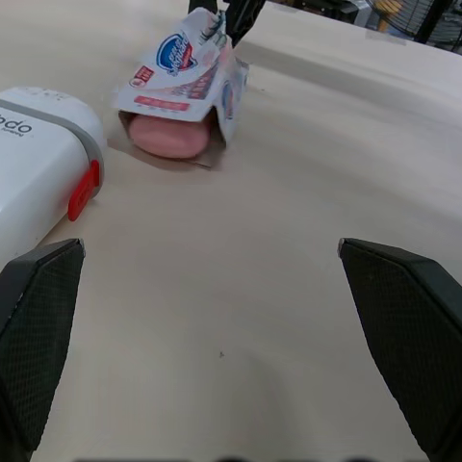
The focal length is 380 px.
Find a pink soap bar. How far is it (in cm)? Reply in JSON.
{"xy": [162, 137], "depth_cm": 22.4}
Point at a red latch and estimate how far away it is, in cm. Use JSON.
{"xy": [89, 182], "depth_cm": 17.7}
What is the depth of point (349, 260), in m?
0.097
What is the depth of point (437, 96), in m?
0.405
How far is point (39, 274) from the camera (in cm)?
7.3
